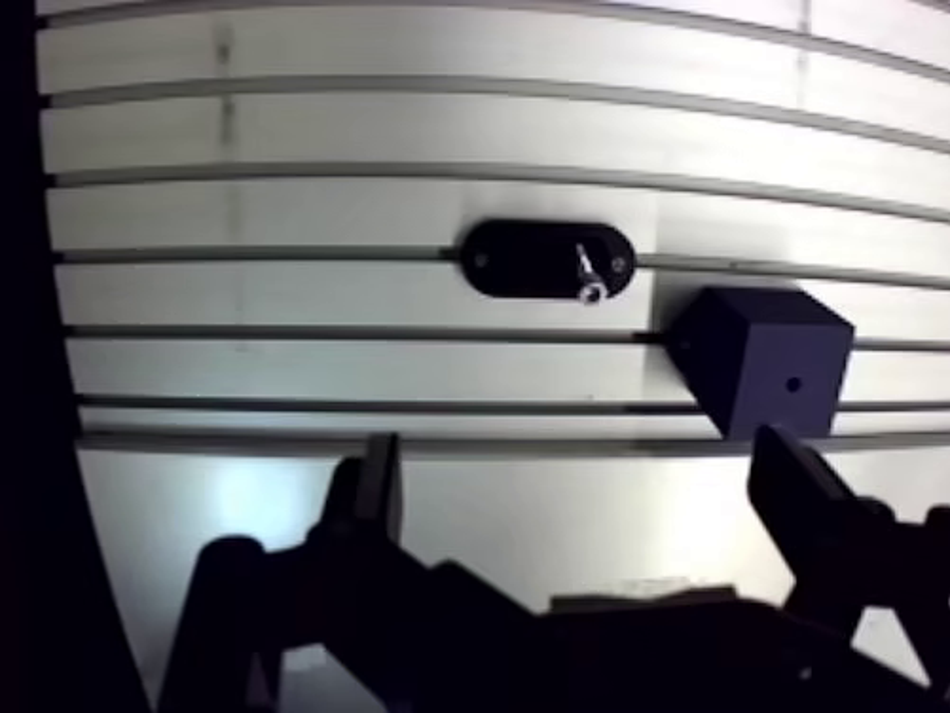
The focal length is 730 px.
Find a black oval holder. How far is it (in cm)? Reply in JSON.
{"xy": [548, 260], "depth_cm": 41.3}
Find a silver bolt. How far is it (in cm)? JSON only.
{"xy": [590, 274], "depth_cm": 39.0}
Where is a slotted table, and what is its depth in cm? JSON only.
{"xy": [317, 211], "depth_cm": 41.1}
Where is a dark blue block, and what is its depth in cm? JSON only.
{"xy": [772, 357], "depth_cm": 38.4}
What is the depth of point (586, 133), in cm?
40.1
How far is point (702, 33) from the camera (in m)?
0.377
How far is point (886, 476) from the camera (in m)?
0.498
